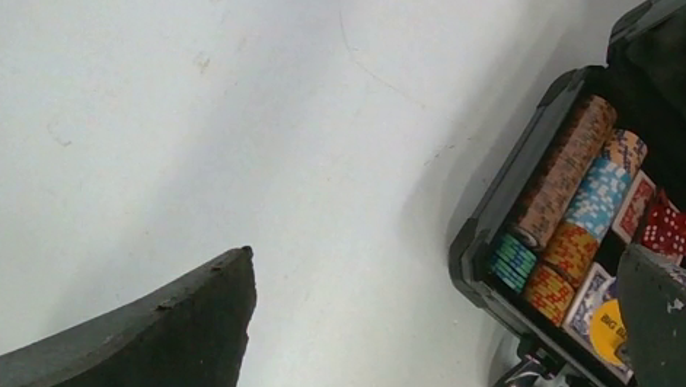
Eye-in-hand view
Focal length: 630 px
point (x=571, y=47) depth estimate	0.538 m
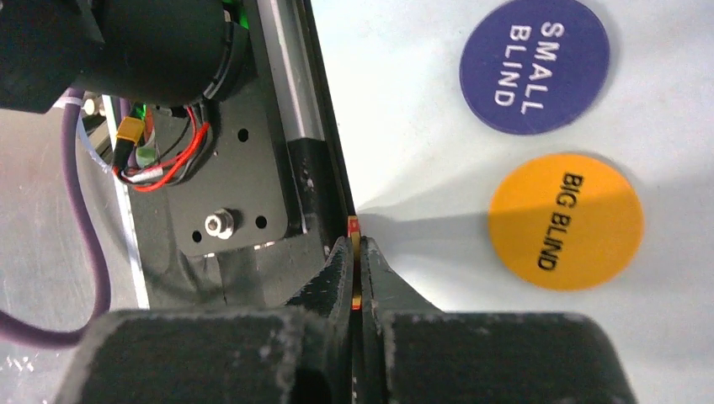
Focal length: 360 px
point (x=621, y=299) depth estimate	0.122 m
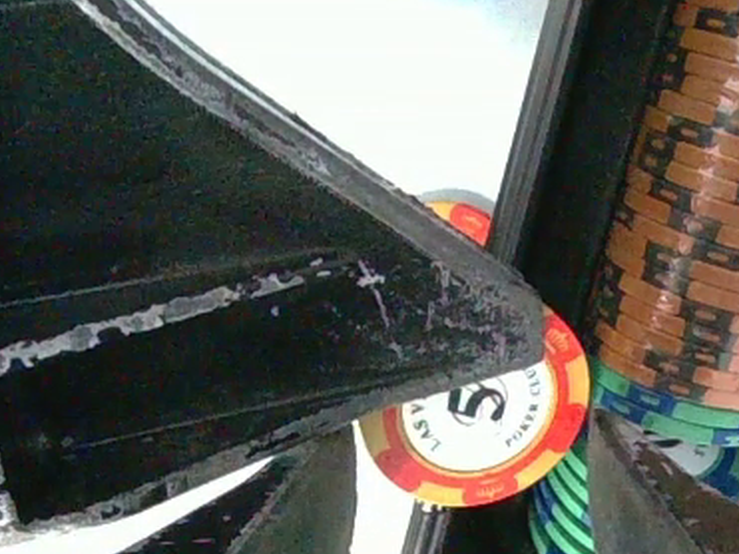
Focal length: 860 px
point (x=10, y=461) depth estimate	0.106 m
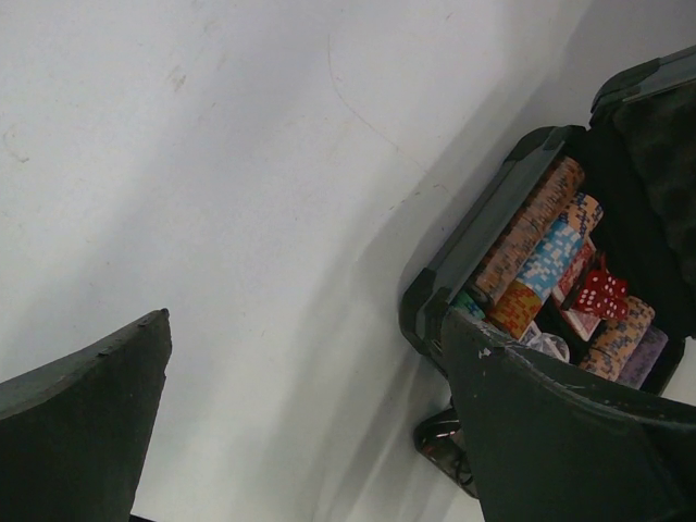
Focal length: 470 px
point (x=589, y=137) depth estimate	0.382 m
